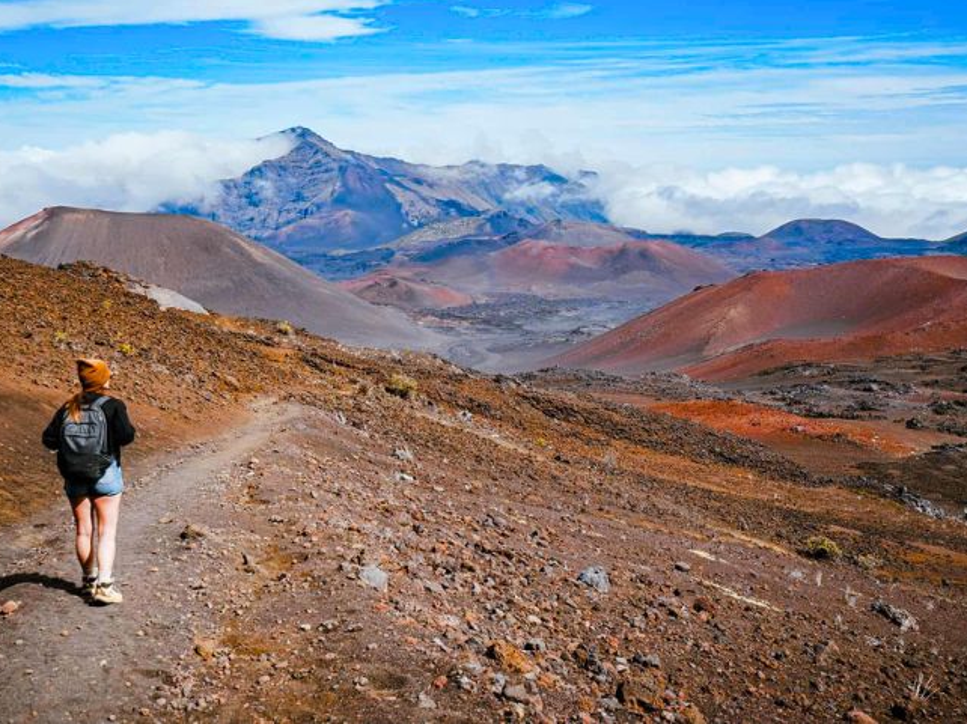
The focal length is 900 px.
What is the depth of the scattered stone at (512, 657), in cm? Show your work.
Edge pixels: (490, 642), (531, 671)
Actual span ≈ 33.6 cm
Apparent span = sqrt((531 - 490)^2 + (671 - 642)^2) = 50 px
Distance = focal length * actual span / apparent span = 900 * 33.6 / 50 = 604.8 cm
